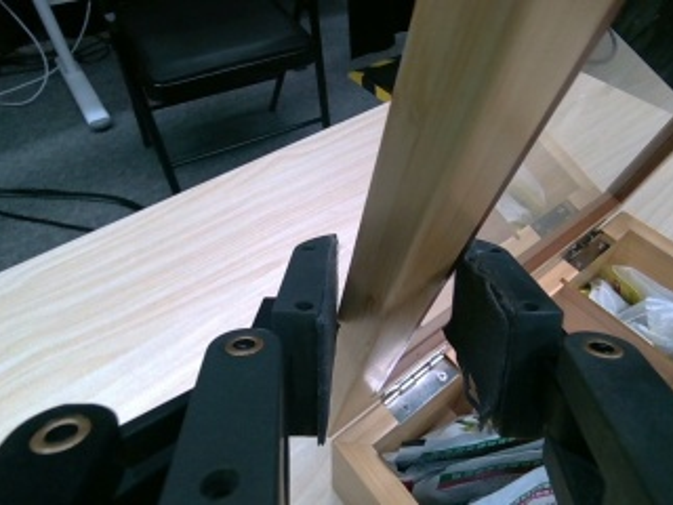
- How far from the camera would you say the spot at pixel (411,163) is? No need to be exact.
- about 7cm
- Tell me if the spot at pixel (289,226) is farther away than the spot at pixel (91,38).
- no
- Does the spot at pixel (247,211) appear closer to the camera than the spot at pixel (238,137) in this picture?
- yes
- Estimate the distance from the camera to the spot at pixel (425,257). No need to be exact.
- about 8cm
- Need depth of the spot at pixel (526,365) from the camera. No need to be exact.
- about 7cm
